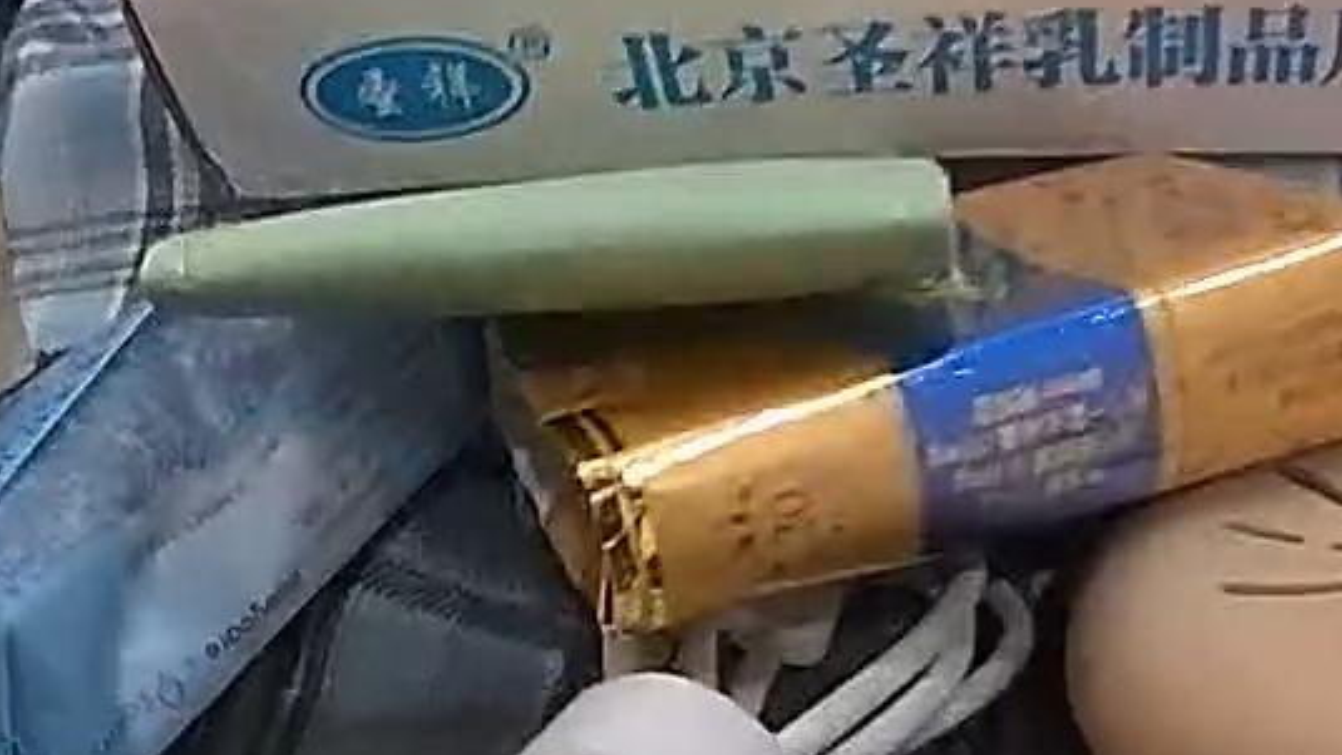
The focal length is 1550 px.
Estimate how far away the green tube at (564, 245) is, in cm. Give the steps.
True size: about 6.9 cm
Endpoints: (143, 276), (953, 217)
Size in pixels = sqrt((953 - 143)^2 + (276 - 217)^2) = 812 px
Distance from the camera = focal length * true size / size in pixels = 1550 * 6.9 / 812 = 13.2 cm
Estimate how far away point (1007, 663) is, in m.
0.136
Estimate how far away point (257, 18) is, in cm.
19.5
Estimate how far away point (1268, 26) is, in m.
0.159
